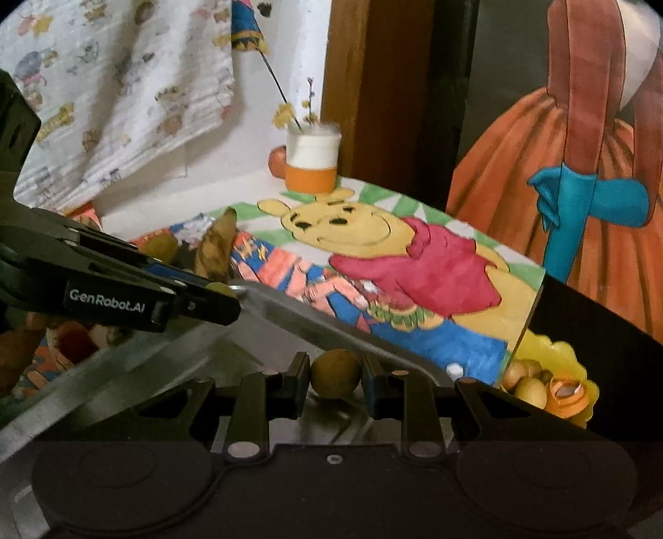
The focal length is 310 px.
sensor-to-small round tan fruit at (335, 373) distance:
12.3 cm
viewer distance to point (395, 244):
34.4 cm
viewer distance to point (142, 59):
27.4 cm
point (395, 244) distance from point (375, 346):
18.2 cm
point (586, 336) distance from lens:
48.6 cm
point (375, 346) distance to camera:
18.9 cm
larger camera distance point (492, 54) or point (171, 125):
point (492, 54)
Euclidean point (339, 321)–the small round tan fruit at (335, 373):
8.6 cm
